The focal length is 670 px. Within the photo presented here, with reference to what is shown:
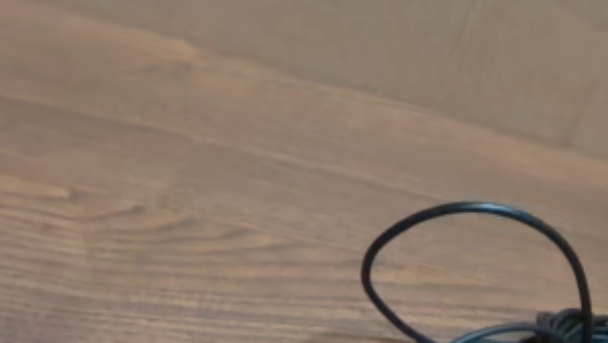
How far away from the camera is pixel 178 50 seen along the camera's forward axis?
581 mm

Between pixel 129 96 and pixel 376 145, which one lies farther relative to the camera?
pixel 376 145

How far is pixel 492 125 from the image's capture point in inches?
24.66

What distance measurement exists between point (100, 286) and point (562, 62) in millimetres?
458

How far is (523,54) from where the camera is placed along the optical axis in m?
0.594

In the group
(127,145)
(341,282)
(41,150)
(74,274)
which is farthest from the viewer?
(127,145)

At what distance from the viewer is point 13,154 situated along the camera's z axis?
1.324 ft

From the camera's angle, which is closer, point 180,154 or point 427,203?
point 180,154

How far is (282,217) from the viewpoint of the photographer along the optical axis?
41.6cm

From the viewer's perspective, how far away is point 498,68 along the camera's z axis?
1.974ft

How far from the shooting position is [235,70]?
579 millimetres

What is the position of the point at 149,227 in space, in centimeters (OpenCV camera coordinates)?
(-8.4, 3.1, 37.6)

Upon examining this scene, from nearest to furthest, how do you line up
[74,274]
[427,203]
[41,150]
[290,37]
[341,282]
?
[74,274], [341,282], [41,150], [427,203], [290,37]

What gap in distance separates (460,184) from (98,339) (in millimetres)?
306

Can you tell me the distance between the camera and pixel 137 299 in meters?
0.329

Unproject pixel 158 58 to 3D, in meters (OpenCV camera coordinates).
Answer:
(-0.117, -0.092, 0.559)

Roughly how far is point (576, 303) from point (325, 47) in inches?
12.31

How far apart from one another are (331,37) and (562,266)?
28.3cm

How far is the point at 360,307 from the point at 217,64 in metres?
0.290

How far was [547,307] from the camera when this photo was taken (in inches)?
15.96

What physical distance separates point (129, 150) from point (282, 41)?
8.36 inches

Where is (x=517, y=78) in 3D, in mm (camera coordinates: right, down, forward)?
(200, -87, 606)

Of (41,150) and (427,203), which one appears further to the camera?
(427,203)
